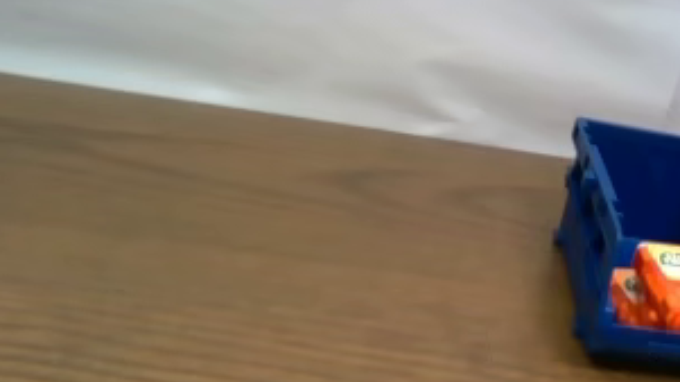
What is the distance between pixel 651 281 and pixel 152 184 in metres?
0.321

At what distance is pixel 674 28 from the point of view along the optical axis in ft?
1.751

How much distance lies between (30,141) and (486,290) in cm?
32.7

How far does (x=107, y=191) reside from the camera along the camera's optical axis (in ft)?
1.614

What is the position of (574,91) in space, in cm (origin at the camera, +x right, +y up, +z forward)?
(18.7, 8.0, 57.0)

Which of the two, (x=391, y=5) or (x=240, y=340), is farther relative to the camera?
(x=391, y=5)

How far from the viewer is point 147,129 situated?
576 mm

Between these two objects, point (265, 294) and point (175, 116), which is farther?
point (175, 116)

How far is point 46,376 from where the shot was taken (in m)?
0.344

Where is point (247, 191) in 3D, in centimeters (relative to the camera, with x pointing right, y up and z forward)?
(-5.9, -0.1, 50.8)

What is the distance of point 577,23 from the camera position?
1.791 ft

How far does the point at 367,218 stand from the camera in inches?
19.32

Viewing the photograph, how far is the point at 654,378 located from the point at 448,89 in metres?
0.300

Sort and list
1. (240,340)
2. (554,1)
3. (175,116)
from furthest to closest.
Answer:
(175,116)
(554,1)
(240,340)

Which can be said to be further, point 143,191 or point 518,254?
point 143,191

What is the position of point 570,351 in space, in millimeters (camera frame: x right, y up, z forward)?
(125, -87, 380)

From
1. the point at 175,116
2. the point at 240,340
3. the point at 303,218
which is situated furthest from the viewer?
the point at 175,116

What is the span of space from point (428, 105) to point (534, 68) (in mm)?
90

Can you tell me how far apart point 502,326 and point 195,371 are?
0.163 meters

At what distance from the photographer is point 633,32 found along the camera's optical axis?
0.541 metres

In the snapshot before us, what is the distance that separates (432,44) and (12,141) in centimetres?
30.1

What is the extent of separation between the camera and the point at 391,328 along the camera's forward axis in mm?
388

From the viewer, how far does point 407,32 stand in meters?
0.572
